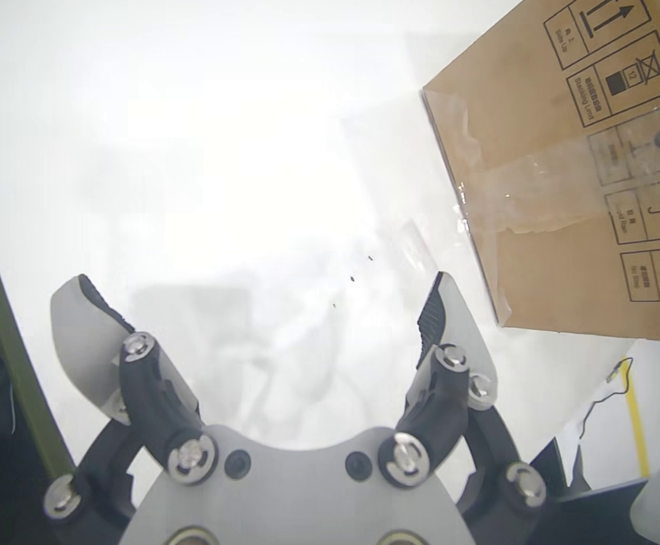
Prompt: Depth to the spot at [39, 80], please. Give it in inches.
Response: 5.4 inches

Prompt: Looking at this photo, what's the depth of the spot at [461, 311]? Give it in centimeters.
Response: 10.6 centimeters

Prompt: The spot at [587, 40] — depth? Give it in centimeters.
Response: 15.7 centimeters

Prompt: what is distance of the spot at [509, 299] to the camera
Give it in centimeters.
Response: 26.5 centimeters

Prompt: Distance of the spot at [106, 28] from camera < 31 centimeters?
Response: yes

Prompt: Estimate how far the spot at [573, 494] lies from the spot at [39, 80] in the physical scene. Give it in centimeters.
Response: 106.6 centimeters

